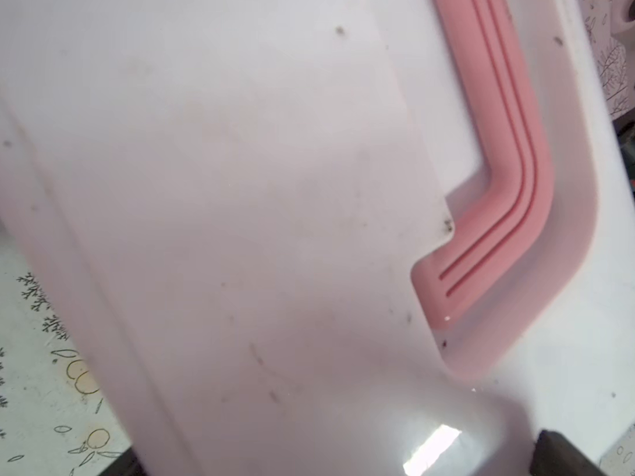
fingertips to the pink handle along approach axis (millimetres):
24
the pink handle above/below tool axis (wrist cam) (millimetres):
44 up
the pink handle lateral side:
right
